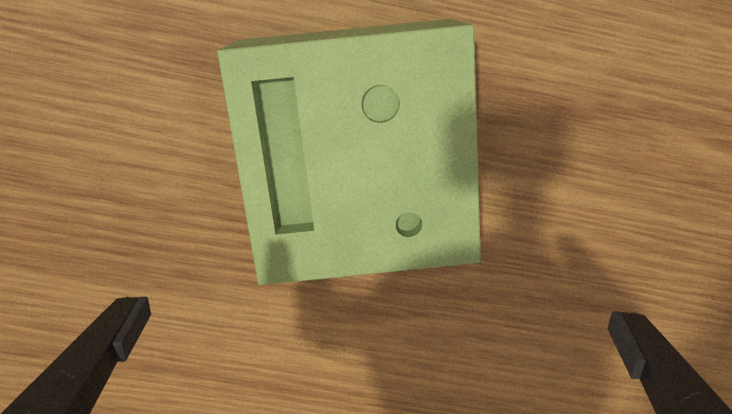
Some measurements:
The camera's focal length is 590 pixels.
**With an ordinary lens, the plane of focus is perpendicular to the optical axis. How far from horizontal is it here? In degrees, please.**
About 20°.

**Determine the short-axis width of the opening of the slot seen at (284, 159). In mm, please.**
About 14 mm.

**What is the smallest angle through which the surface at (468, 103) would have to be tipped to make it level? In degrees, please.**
About 0°.

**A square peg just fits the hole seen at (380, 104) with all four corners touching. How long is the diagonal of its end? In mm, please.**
About 13 mm.

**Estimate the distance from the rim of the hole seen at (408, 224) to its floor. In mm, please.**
About 6 mm.

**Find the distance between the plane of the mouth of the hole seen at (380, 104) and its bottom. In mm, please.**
About 3 mm.

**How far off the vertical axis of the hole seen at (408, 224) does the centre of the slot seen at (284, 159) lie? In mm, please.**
About 50 mm.

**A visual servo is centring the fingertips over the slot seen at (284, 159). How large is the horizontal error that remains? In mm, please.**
About 27 mm.

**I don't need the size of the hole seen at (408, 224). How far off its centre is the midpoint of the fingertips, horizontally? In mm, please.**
About 26 mm.

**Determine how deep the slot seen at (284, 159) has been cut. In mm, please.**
About 9 mm.

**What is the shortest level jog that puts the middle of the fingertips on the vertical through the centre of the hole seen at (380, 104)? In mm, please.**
About 26 mm.

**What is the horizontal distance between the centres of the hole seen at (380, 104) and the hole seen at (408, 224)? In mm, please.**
About 45 mm.

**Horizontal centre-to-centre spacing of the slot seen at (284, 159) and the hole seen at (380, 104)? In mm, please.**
About 38 mm.

